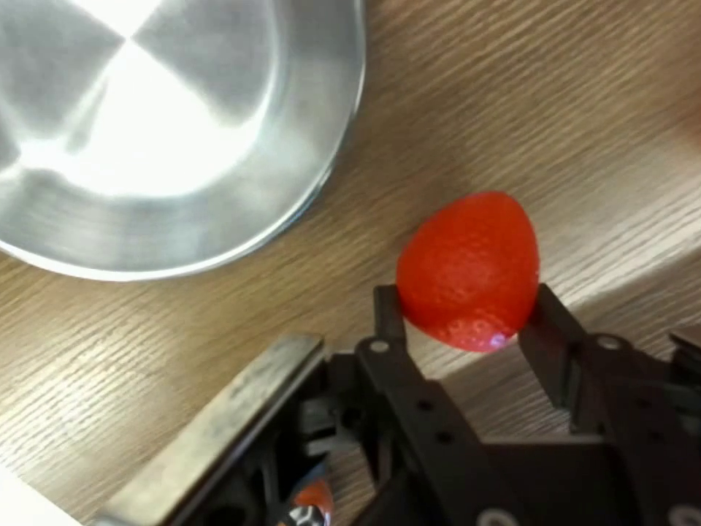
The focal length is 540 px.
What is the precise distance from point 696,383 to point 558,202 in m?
0.091

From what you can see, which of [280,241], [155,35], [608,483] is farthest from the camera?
[280,241]

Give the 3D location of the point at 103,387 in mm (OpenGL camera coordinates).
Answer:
(-96, -48, -212)

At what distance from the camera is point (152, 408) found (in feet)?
0.715

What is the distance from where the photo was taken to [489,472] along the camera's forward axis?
78mm

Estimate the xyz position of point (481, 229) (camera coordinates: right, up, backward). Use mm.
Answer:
(38, 10, -154)

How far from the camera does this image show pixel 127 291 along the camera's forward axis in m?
0.197

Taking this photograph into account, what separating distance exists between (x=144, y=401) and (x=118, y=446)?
26 mm

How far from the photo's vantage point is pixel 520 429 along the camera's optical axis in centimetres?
23.4

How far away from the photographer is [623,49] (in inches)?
6.70

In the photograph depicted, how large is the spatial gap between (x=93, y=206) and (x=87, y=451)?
0.360 ft

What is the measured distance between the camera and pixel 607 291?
0.207 metres

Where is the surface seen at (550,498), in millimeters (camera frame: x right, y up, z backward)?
(32, -37, -83)

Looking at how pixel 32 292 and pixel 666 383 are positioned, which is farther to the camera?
pixel 32 292

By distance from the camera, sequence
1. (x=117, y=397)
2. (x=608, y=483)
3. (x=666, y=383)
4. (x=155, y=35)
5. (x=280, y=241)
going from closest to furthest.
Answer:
(x=608, y=483) → (x=666, y=383) → (x=155, y=35) → (x=280, y=241) → (x=117, y=397)

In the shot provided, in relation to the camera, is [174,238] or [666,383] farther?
[174,238]

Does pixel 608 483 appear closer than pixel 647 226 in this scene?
Yes

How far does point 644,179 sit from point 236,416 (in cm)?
16.5

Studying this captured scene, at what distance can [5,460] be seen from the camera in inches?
8.75

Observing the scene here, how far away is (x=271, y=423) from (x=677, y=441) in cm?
7.1

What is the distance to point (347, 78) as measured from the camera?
0.497 feet

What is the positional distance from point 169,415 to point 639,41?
0.219 meters

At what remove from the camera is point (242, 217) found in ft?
0.559
